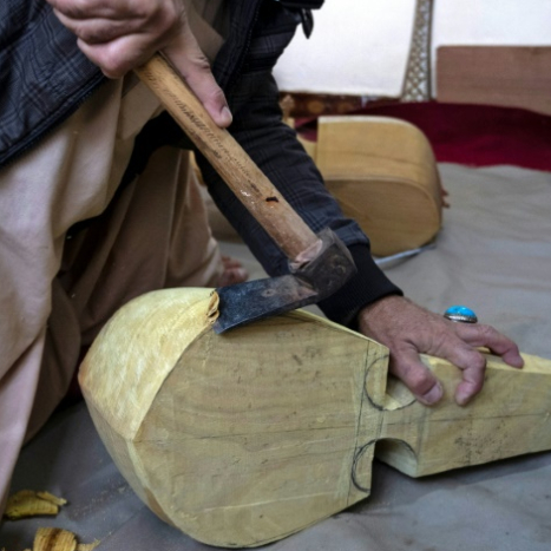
Along its longest axis, the wood chip near <32, 504> measures 6 cm.
